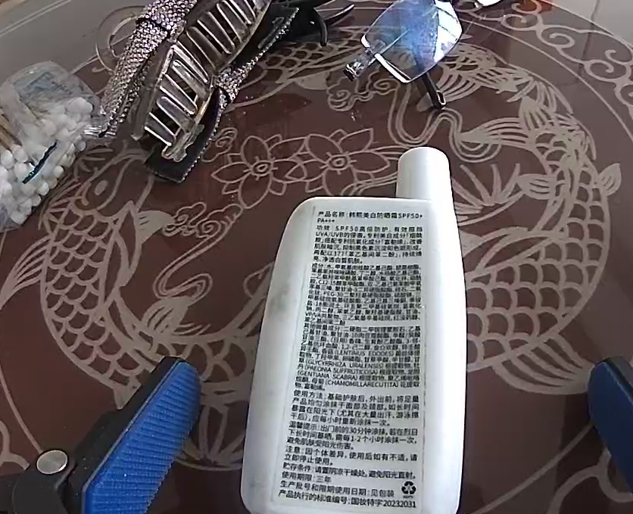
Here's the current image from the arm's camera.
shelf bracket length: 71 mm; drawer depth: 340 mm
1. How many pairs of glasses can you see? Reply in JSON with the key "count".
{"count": 1}
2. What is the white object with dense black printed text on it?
It is a bottle of sunscreen with a Chinese label.
3. Could you estimate how far the bottle at 363,364 is from the camera? No need to be exact.
9 cm.
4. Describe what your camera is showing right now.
A white bottle lies between blue-padded gripper jaws on a brown surface patterned with fish and flowers, with hair clips, glasses and a bag of cotton swabs behind it.
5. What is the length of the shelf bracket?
71 mm
